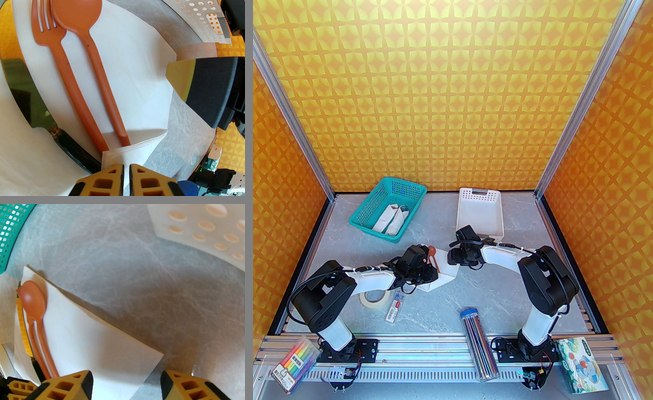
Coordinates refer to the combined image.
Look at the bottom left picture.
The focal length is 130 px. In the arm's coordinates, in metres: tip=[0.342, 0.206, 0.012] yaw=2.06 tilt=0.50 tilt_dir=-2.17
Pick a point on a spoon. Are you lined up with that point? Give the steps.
Spoon: at (32, 299)
Where the gripper would land: (129, 369)
Offset right in the image ≈ -0.099 m
Offset up in the image ≈ 0.059 m
Image right, in the arm's axes = (cos(yaw), sin(yaw)) = (cos(2.06), sin(2.06)) = (-0.470, 0.883)
Image up, in the arm's axes = (-sin(yaw), cos(yaw)) = (-0.883, -0.470)
Move = offset right × image right + offset up × image up = -0.099 × (-0.470, 0.883) + 0.059 × (-0.883, -0.470) = (-0.006, -0.115) m
Goal = tip + move = (0.342, 0.206) + (-0.006, -0.115) = (0.336, 0.091) m
Distance to move = √((-0.006)² + (-0.115)²) = 0.115 m
Lined up (within 0.02 m)? 0.115 ≥ 0.02, so no
